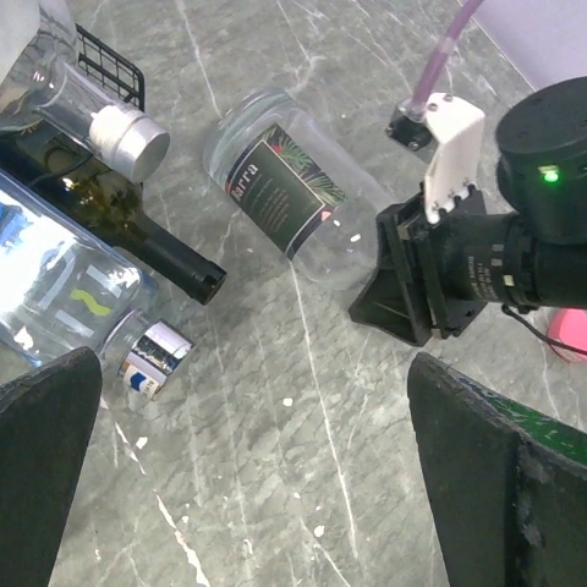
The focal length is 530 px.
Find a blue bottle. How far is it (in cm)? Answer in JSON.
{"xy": [21, 269], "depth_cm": 22.4}
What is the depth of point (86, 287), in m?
0.23
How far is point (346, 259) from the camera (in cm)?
40.8
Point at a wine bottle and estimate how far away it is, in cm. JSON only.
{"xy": [93, 195], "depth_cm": 35.9}
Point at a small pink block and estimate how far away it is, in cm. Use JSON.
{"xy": [575, 330], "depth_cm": 48.5}
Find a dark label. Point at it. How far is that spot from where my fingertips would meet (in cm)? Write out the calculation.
Where the fingertips would meet: pixel (252, 358), depth ≈ 14.9 cm
Dark label: pixel (280, 186), depth ≈ 39.3 cm
Ahead = object depth - fingertip depth = 39.3 - 14.9 = 24.4 cm
Right of the fingertips ≈ 1.1 cm
Down from the fingertips ≈ -9.9 cm
Straight-line distance = √(ahead² + right² + down²) = √(24.4² + 1.1² + (-9.9)²) = 26.4 cm
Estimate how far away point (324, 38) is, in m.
0.57
